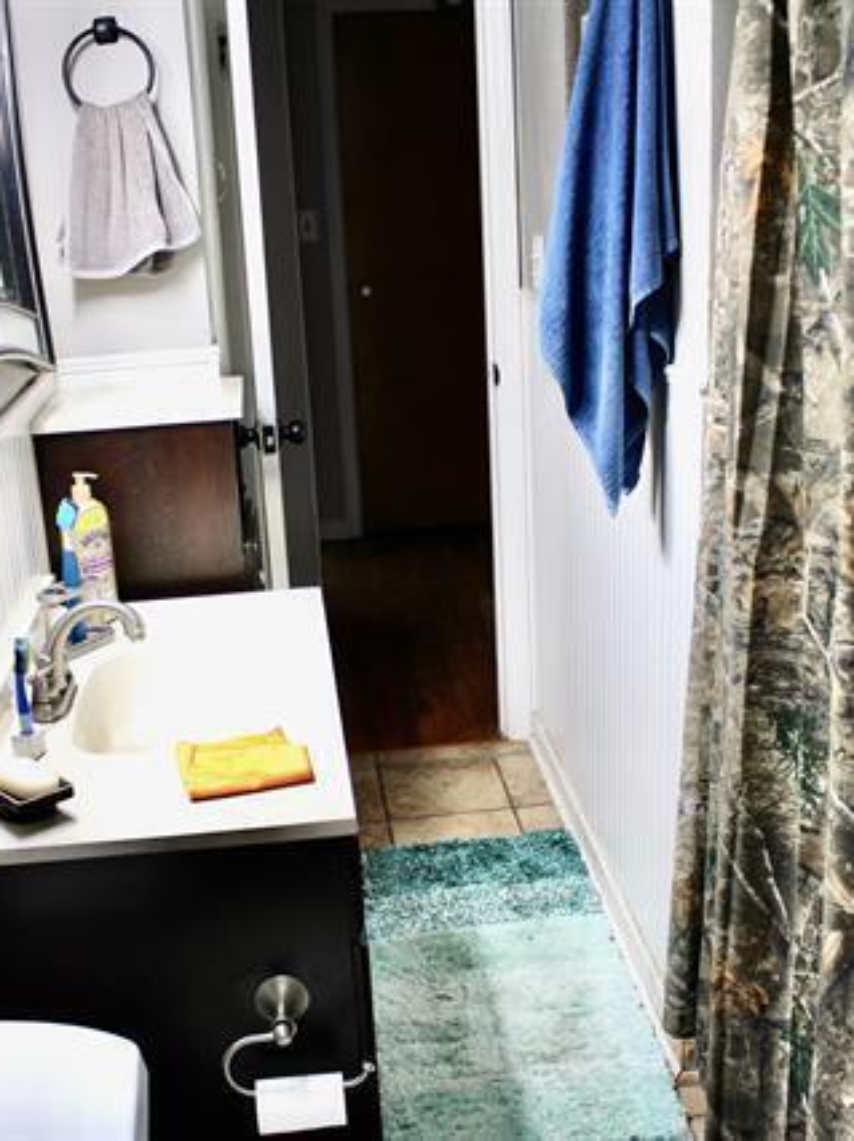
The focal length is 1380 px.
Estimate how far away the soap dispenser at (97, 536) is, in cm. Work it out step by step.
Opposite edges: (83, 471), (101, 600)
True size ≈ 20.3 cm
Size in pixels = √((101 - 83)² + (600 - 471)²) = 130 px
Distance = focal length · true size / size in pixels = 1380 · 20.3 / 130 = 215.5 cm
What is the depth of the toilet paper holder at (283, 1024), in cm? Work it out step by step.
Opposite edges: (221, 1064), (376, 1064)
True size ≈ 17.4 cm
Size in pixels = 376 - 221 = 155 px
Distance = focal length · true size / size in pixels = 1380 · 17.4 / 155 = 154.9 cm
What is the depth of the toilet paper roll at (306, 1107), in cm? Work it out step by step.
Opposite edges: (254, 1108), (346, 1100)
True size ≈ 10.2 cm
Size in pixels = √((346 - 254)² + (1108 - 1100)²) = 92 px
Distance = focal length · true size / size in pixels = 1380 · 10.2 / 92 = 153.0 cm
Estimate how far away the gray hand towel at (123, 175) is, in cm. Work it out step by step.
Opposite edges: (132, 96), (131, 273)
True size ≈ 31.4 cm
Size in pixels = √((132 - 131)² + (273 - 96)²) = 177 px
Distance = focal length · true size / size in pixels = 1380 · 31.4 / 177 = 244.8 cm
